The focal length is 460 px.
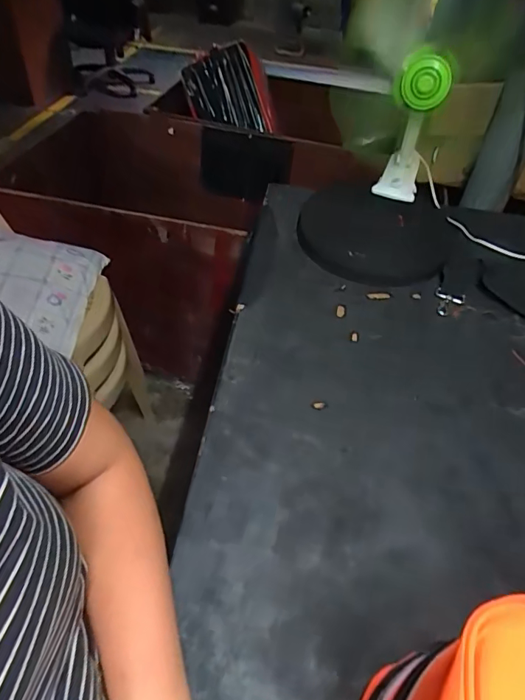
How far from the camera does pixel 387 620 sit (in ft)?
1.420

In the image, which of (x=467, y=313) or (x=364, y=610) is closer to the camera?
(x=364, y=610)

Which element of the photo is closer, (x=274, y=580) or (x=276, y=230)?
(x=274, y=580)

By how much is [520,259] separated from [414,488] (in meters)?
0.561

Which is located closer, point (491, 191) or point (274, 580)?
point (274, 580)

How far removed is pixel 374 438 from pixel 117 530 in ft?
1.128

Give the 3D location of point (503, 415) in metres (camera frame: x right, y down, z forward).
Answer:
(0.326, 0.089, 0.623)

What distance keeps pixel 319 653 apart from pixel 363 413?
0.900 feet

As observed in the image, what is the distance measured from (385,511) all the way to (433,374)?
0.752 feet

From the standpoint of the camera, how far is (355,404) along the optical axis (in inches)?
23.75

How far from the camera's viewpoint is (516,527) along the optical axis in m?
0.501

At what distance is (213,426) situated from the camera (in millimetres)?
569

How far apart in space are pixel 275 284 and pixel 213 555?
0.433m

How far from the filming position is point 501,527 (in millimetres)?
498

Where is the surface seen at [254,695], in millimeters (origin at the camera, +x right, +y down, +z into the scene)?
(-7, 292, 390)

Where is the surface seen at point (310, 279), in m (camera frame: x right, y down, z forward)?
(0.081, -0.119, 0.777)

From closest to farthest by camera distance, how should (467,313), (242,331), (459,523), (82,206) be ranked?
(459,523)
(242,331)
(467,313)
(82,206)

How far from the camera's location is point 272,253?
80.5 cm

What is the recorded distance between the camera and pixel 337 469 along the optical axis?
1.747 ft

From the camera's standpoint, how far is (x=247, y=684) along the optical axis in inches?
15.54

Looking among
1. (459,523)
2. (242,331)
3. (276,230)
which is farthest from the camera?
(276,230)

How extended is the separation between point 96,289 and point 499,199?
43.75 inches

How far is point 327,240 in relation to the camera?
2.815 ft
